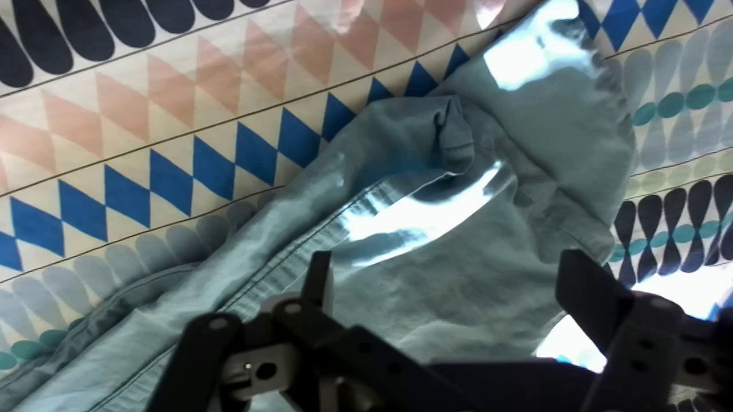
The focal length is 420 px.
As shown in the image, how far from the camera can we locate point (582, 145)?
0.258m

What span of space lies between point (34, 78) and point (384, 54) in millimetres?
165

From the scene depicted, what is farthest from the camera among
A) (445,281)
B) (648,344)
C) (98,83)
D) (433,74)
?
(445,281)

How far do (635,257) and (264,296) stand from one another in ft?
0.988

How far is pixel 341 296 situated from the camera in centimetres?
25.6

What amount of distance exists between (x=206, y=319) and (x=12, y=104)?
0.173m

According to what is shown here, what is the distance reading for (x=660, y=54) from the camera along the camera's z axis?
10.15 inches

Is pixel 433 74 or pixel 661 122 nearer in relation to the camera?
pixel 433 74

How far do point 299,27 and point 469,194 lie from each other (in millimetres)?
122

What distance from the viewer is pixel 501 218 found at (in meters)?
0.260

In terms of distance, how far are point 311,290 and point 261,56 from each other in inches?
5.31

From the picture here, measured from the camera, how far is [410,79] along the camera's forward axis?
0.230 metres

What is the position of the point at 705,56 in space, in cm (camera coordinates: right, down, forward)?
(21.1, -9.6, 26.5)

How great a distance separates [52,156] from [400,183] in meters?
0.176

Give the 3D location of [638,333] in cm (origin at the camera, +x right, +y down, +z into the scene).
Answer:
(6.1, 2.9, 9.6)

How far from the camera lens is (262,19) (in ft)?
0.659

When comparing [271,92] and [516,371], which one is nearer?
[516,371]

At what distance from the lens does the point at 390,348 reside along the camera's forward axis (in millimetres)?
92

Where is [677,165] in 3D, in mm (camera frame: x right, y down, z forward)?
(225, -32, 308)

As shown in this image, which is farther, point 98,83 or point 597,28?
point 597,28

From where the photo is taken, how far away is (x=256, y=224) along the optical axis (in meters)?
0.221

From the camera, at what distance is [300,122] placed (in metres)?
0.228

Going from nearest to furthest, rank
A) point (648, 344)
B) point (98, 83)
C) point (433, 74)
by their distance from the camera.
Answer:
1. point (648, 344)
2. point (98, 83)
3. point (433, 74)
